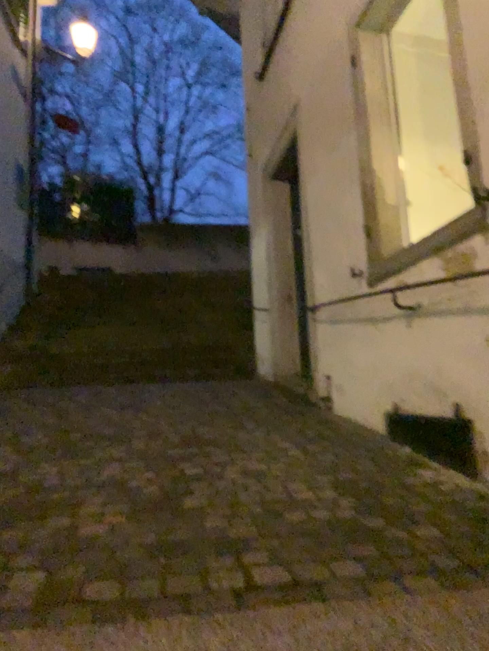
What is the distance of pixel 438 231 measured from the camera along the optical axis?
256 centimetres

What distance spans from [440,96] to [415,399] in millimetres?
2080

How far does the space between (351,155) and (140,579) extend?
9.89 feet

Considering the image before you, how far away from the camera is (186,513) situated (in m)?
1.98

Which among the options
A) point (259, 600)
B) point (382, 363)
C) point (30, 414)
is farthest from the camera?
point (30, 414)

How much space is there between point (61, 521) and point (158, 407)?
8.34 ft

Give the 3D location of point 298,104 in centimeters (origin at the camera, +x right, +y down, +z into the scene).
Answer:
(48, -190, 486)

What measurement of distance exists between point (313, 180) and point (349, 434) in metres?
2.10

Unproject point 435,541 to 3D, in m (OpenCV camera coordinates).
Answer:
(0.58, 0.68, 1.67)

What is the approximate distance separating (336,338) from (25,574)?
291 cm

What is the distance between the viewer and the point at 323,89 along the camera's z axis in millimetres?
4121

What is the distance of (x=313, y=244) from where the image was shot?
4.42 m

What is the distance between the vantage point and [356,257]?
12.1ft

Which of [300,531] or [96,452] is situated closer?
[300,531]

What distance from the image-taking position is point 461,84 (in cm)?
237

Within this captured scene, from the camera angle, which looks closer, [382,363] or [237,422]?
[382,363]

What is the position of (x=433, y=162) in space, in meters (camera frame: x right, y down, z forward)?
(1.19, -0.98, 3.43)

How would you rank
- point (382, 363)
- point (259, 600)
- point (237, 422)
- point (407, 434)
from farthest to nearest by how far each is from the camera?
point (237, 422) → point (382, 363) → point (407, 434) → point (259, 600)

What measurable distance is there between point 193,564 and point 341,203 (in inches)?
113

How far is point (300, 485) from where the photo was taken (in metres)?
2.26

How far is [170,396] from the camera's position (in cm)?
496

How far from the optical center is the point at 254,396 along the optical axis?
4.86m

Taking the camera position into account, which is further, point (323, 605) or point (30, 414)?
point (30, 414)
